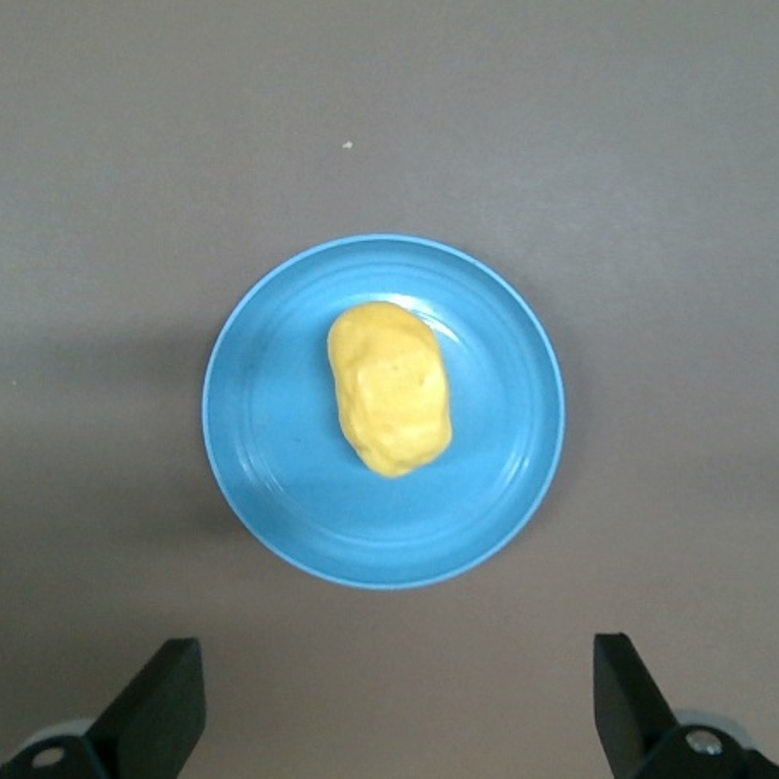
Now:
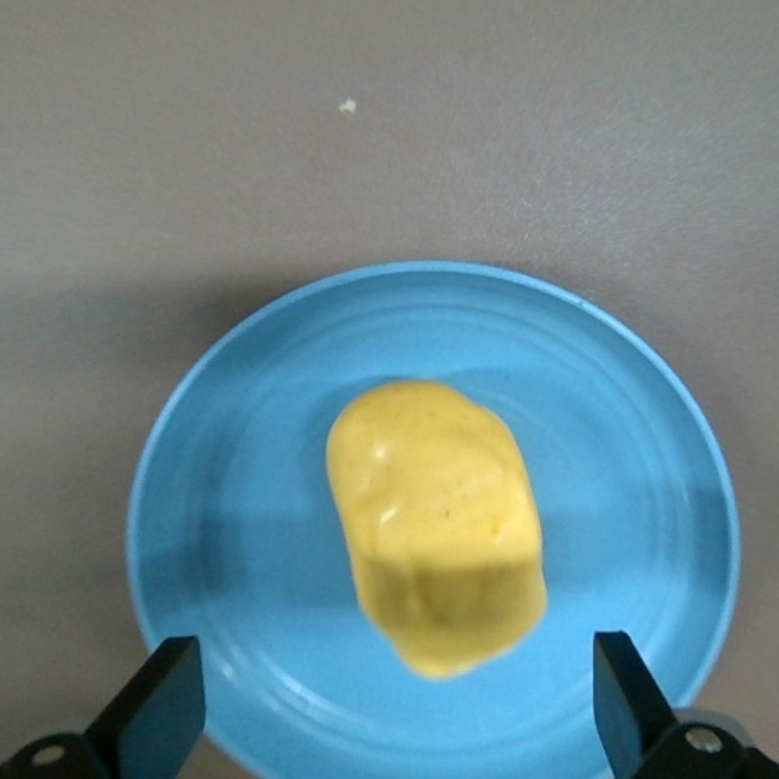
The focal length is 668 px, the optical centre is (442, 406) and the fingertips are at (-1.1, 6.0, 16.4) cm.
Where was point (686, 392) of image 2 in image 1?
[534, 316]
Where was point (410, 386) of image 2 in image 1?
[377, 303]
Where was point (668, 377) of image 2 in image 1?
[523, 307]
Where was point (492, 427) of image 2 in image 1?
[422, 326]
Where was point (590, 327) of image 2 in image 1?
[482, 278]
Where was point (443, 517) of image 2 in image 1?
[393, 370]
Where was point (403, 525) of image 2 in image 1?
[371, 374]
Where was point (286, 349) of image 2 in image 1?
[303, 285]
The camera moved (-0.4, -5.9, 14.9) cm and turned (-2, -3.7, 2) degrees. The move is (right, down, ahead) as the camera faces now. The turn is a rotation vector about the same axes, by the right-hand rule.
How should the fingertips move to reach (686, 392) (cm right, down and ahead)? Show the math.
In image 1: (534, 316)
Lens distortion: small
With the camera's turn undone = (534, 316) rotated by (2, 3.7, -2) degrees = (575, 287)
Shift in x = 575 − 686 = -111 px
Pixels from centre = 575 − 442 = 133 px
Depth = (focal length × move right − pixels from centre × move ahead) ÷ shift = (668 × (-0.4) − 133 × 14.9) ÷ (-111) = (-267.2 − 1981.7) ÷ (-111) = -2248.9 ÷ (-111) = 20.3 cm
Right of the camera = (x − centre x) × depth ÷ focal length = (686 − 442) × 20.3 ÷ 668 = 7.4 cm
Down from the camera = (y − centre y) × depth ÷ focal length = (392 − 406) × 20.3 ÷ 668 = -0.4 cm
Offset = (right, down, depth) − fingertips = (7.4, -0.4, 20.3) − (-1.1, 6.0, 16.4) = (8.5, -6.4, 3.9) cm
Is that point where the fingertips would close? no
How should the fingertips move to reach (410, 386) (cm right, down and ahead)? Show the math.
In image 1: (377, 303)
Lens distortion: small
With the camera's turn undone = (377, 303) rotated by (2, 3.7, -2) degrees = (416, 281)
Shift in y = 281 − 386 = -105 px
Pixels from centre = 281 − 406 = -125 px
Depth = (focal length × move down − pixels from centre × move ahead) ÷ shift = (668 × (-5.9) − (-125) × 14.9) ÷ (-105) = (-3941.2 − (-1862.5)) ÷ (-105) = -2078.7 ÷ (-105) = 19.8 cm
Right of the camera = (x − centre x) × depth ÷ focal length = (410 − 442) × 19.8 ÷ 668 = -0.9 cm
Down from the camera = (y − centre y) × depth ÷ focal length = (386 − 406) × 19.8 ÷ 668 = -0.6 cm
Offset = (right, down, depth) − fingertips = (-0.9, -0.6, 19.8) − (-1.1, 6.0, 16.4) = (0.2, -6.6, 3.4) cm
Is that point where the fingertips would close? no
